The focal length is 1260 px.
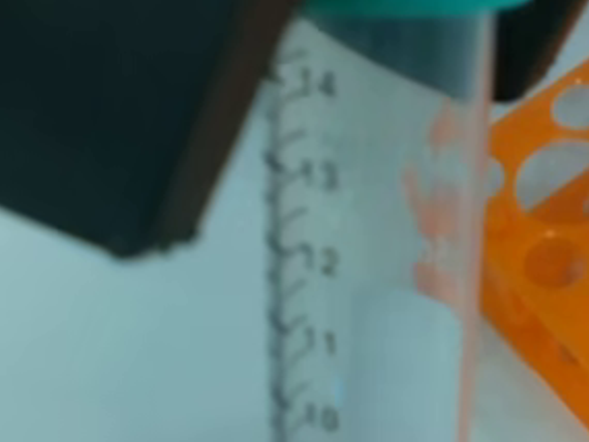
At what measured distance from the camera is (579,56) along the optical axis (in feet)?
1.426

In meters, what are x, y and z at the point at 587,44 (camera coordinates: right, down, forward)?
(0.100, -0.060, 0.437)

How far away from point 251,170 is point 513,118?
0.105 meters

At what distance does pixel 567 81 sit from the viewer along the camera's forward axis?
0.370 meters

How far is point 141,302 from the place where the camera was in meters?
0.423

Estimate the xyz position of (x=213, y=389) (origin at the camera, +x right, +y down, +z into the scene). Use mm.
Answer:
(-26, 54, 399)

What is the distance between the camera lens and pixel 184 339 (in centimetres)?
41.1

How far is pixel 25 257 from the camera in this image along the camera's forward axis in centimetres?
44.5

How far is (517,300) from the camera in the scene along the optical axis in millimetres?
343

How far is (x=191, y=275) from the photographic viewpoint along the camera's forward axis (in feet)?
1.391

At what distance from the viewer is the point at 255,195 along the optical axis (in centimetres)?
43.3

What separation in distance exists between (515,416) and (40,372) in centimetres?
15.9
